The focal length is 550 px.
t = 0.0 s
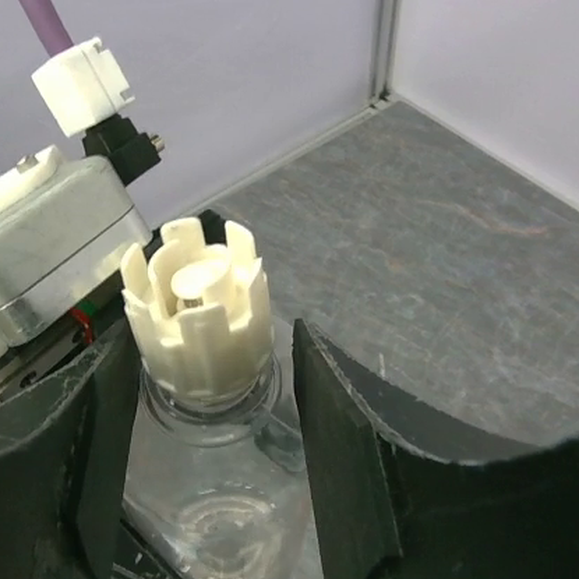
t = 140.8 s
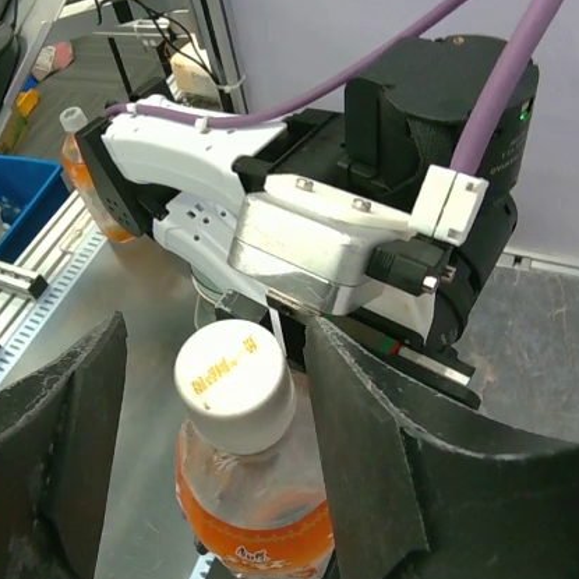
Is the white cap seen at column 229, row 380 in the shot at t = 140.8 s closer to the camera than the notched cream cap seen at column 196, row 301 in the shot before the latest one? no
